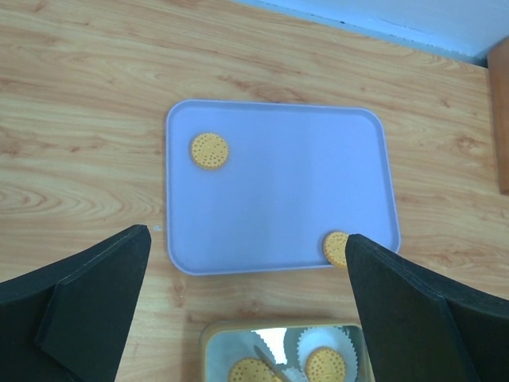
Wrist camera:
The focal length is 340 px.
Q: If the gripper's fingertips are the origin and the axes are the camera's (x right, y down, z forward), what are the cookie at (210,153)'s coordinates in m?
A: -0.047, -0.071, 0.287
